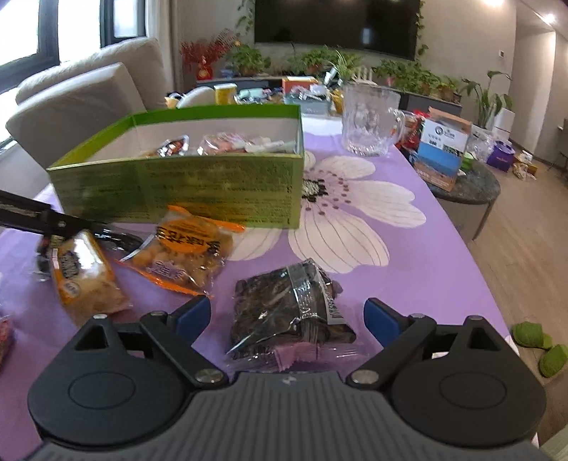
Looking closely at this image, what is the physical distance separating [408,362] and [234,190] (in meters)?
0.177

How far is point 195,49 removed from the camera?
1.983 metres

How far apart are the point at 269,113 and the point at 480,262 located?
1.067 m

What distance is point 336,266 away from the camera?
0.195 metres

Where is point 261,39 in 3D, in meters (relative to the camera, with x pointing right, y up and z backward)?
(-0.214, 1.784, -2.006)

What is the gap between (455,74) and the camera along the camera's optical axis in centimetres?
202.6

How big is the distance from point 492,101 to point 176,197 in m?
3.275

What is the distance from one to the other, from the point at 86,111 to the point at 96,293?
658mm

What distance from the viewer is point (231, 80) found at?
211.1 centimetres

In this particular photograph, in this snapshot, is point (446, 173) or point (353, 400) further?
point (446, 173)

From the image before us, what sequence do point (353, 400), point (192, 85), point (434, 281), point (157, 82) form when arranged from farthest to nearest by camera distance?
point (192, 85) → point (157, 82) → point (434, 281) → point (353, 400)

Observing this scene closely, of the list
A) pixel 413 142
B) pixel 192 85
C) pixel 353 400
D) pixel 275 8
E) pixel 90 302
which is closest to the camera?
pixel 353 400

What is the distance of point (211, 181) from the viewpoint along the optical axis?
7.99 inches

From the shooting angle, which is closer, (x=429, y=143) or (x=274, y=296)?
(x=274, y=296)

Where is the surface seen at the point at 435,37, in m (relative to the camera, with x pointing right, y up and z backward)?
(1.516, 1.959, -1.815)

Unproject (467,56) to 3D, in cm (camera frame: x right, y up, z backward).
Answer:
(195.5, 188.6, -186.0)

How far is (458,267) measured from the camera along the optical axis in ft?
0.627

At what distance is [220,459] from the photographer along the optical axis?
31 mm

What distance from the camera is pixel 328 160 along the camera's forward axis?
348 millimetres

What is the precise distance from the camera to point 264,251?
20.7 centimetres

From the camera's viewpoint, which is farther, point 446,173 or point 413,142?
point 413,142

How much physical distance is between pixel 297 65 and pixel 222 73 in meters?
0.708

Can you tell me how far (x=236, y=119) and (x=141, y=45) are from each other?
1.546 ft
